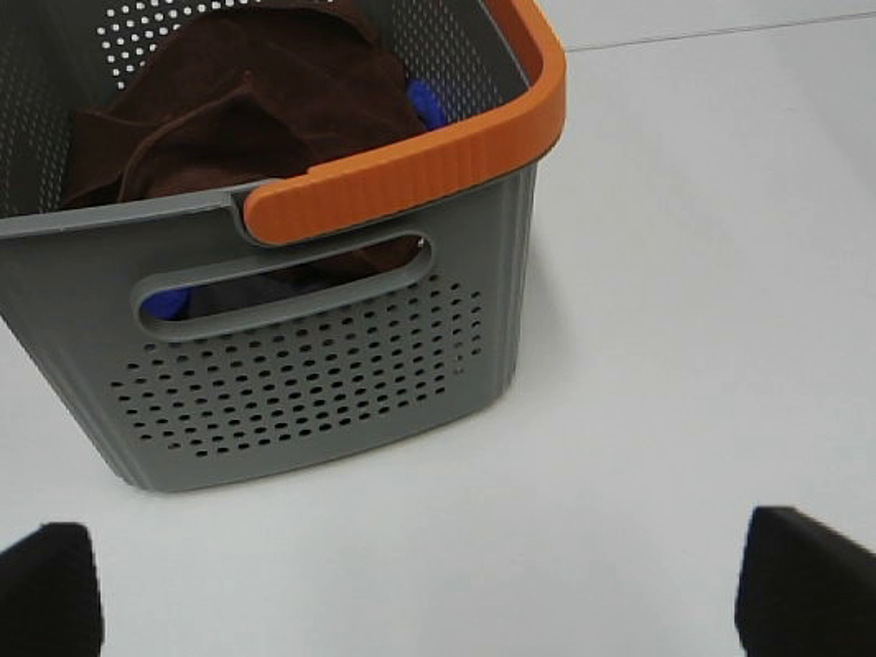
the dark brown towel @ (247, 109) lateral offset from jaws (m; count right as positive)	-0.09
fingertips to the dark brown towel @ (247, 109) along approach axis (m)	0.38
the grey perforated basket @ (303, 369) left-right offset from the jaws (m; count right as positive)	-0.05
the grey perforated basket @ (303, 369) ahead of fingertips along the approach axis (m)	0.24
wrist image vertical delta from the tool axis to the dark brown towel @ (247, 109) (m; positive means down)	-0.04
